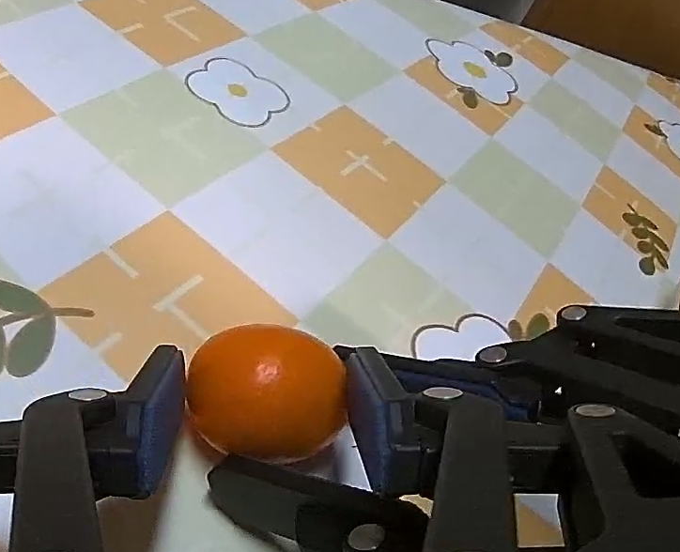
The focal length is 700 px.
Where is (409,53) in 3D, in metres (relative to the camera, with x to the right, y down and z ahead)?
(0.037, -0.113, 0.348)

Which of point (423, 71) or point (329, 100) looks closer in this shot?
point (329, 100)

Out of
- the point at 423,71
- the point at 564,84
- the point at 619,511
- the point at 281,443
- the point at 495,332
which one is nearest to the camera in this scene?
the point at 619,511

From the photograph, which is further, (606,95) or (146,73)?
(606,95)

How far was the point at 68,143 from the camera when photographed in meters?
0.218

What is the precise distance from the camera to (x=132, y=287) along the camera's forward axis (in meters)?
0.196

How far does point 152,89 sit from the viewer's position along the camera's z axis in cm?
25.1

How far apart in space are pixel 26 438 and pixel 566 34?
2.224ft

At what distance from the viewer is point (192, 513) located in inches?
6.41

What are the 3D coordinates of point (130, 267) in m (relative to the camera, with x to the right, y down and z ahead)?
(-0.061, -0.002, 0.200)

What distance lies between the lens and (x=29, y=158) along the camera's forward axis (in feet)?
0.678

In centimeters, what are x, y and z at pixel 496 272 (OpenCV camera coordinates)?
(6.0, -0.1, 26.7)

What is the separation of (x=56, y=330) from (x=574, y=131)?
299mm

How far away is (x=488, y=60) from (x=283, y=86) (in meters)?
0.154

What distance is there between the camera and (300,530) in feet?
0.470

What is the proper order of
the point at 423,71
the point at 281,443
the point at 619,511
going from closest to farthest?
1. the point at 619,511
2. the point at 281,443
3. the point at 423,71

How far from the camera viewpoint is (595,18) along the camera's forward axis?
630 millimetres

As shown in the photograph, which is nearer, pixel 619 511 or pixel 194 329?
pixel 619 511

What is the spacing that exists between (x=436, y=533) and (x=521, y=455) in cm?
3.6

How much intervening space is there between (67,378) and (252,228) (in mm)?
83

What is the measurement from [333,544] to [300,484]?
0.015 m

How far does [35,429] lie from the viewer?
94 millimetres

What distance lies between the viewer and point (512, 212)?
29.7 cm
